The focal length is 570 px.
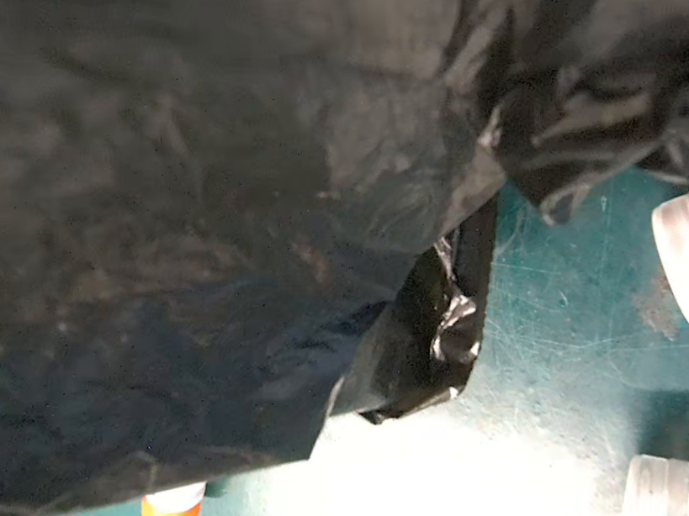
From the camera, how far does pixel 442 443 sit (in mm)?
245

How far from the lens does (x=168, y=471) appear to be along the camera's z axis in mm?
94

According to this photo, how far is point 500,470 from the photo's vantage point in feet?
0.77

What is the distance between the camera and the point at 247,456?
4.14 inches

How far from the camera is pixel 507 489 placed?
23.5cm

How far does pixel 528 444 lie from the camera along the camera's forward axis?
229 mm

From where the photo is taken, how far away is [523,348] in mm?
226

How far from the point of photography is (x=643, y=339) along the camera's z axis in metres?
0.21

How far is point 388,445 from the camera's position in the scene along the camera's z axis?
0.26m
